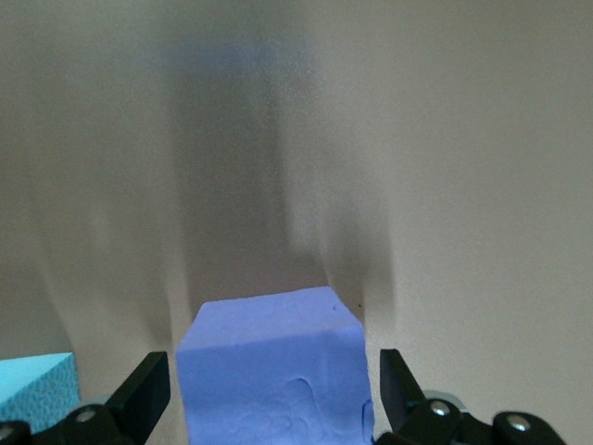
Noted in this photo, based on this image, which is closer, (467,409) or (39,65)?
(39,65)

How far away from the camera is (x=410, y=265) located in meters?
0.17

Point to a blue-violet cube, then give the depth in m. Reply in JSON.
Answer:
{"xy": [274, 371], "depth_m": 0.111}

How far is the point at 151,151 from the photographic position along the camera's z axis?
16.2cm

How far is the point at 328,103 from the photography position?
168mm

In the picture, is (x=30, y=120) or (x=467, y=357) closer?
(x=30, y=120)

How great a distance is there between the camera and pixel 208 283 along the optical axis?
16.7 cm

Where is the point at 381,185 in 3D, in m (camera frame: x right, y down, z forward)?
(0.039, -0.018, 0.172)

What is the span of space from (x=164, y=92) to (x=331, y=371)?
0.14 m

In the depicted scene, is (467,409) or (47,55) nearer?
(47,55)

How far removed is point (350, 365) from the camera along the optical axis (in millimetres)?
113

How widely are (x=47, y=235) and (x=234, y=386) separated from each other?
4.52 inches

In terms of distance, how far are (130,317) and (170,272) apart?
2.8 cm

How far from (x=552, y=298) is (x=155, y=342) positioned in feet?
0.65

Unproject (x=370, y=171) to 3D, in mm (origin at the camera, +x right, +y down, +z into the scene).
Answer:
(34, -25, 171)

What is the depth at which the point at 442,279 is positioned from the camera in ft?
0.58

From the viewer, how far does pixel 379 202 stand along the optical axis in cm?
17.2

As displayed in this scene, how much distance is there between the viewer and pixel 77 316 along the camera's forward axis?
16.3 cm
